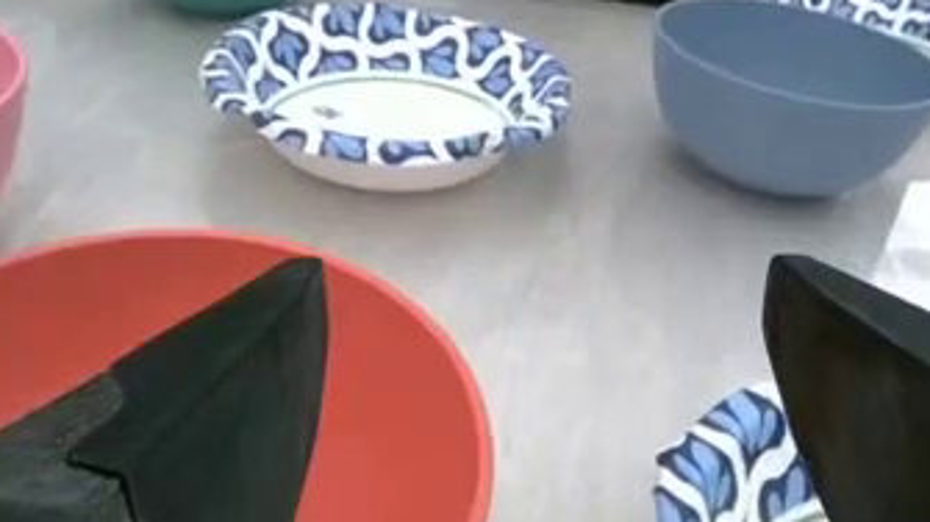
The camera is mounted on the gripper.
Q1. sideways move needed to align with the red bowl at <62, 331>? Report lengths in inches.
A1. I'd say 4.7 inches to the left.

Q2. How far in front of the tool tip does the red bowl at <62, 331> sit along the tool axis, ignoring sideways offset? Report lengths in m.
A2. That'd be 0.113 meters.

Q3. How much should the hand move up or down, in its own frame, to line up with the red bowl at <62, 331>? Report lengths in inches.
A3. You'd move 2.9 inches down.

